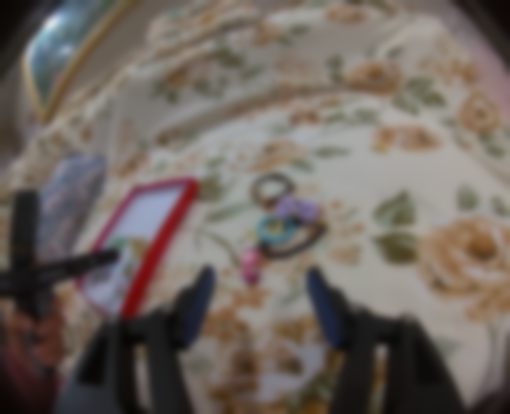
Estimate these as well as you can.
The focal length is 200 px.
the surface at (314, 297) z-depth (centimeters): 10
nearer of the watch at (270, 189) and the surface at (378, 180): surface at (378, 180)
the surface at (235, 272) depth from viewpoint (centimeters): 21
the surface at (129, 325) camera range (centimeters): 6
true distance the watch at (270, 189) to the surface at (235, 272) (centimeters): 14
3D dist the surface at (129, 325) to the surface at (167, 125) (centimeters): 66
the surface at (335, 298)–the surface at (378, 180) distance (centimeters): 21
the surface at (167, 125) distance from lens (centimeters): 56
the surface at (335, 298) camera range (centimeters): 8
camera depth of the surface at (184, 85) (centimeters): 50
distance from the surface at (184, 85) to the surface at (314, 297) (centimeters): 67
